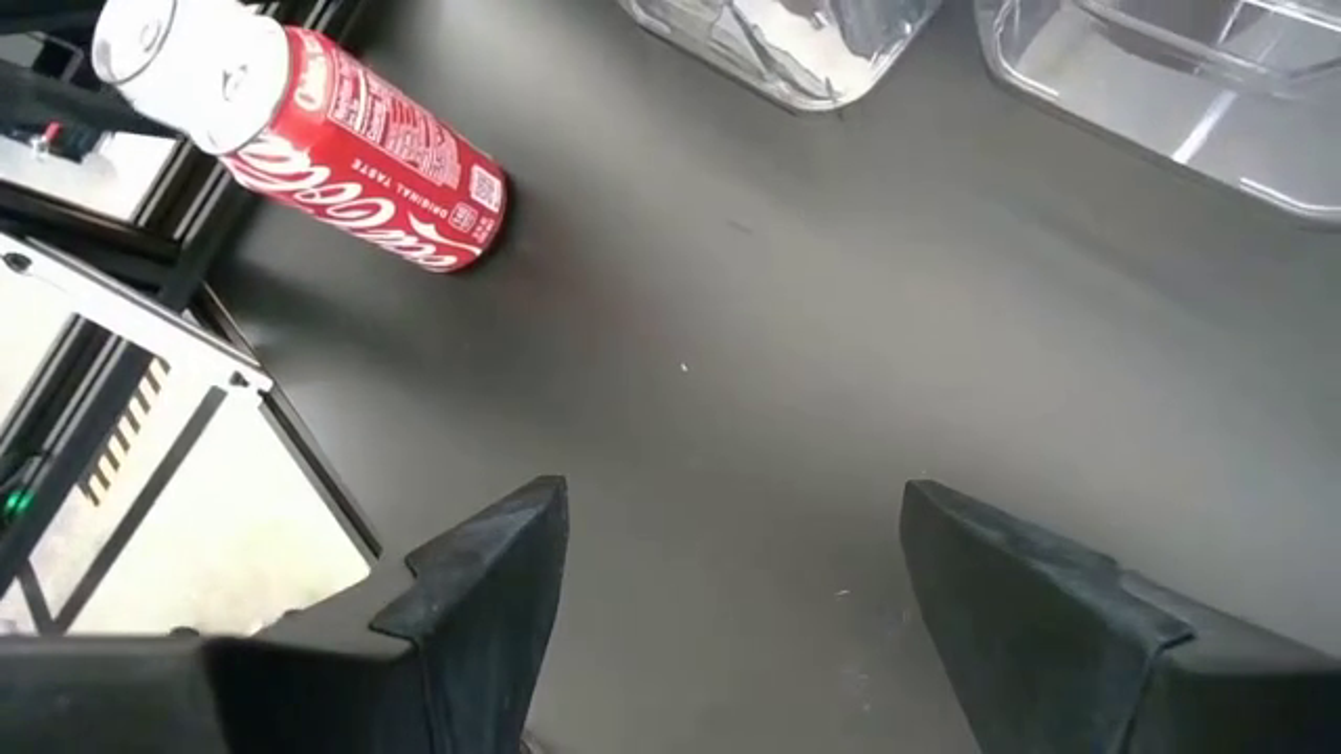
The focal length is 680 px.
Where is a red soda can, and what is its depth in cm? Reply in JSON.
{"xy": [357, 147], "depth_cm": 26.0}
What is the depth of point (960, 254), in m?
0.25
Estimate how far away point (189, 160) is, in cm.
44.8
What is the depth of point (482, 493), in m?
0.33
